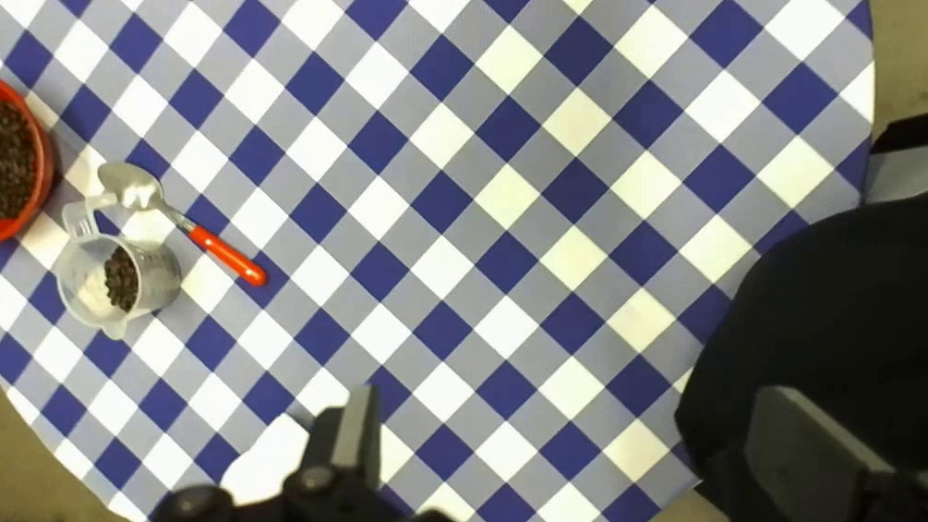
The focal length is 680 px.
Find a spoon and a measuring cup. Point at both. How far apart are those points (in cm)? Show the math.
Spoon: at (128, 181), depth ≈ 64.8 cm
Measuring cup: at (79, 269), depth ≈ 63.9 cm
Offset across the image ≈ 9.5 cm
Depth offset = 64.8 − 63.9 = 0.9 cm
Straight-line distance = √(offset across the image² + depth offset²) = √(9.5² + 0.9²) = 9.5 cm
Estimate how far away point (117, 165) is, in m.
0.645
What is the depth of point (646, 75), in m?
0.569
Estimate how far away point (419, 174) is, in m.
0.615
